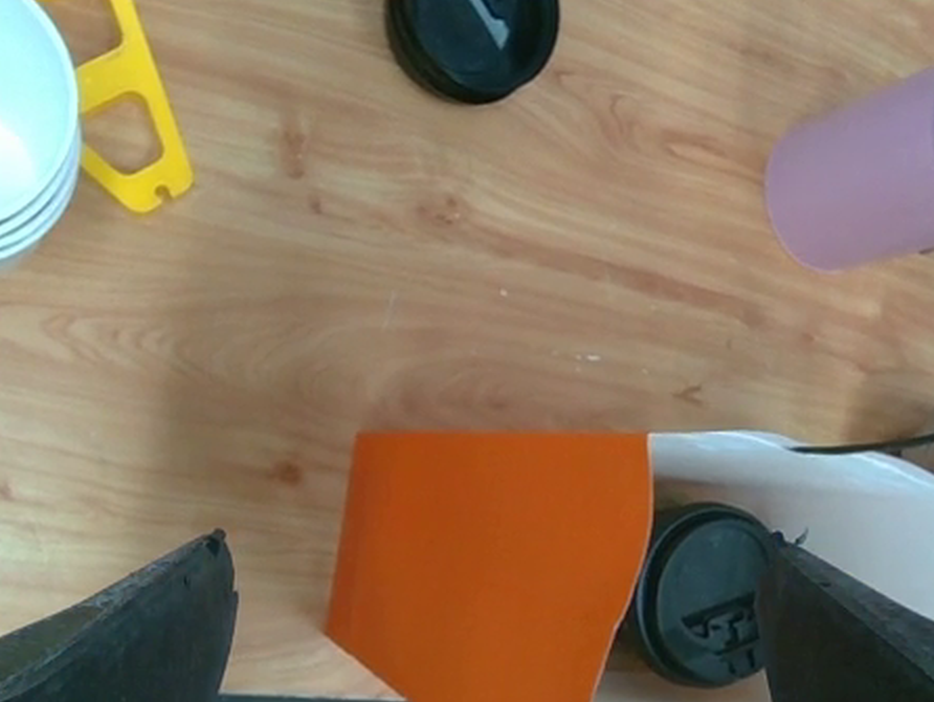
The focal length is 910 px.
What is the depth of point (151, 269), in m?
0.444
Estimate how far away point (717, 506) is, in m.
0.434
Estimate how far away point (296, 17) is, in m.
0.475
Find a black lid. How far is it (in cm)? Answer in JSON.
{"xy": [472, 7], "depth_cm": 48.6}
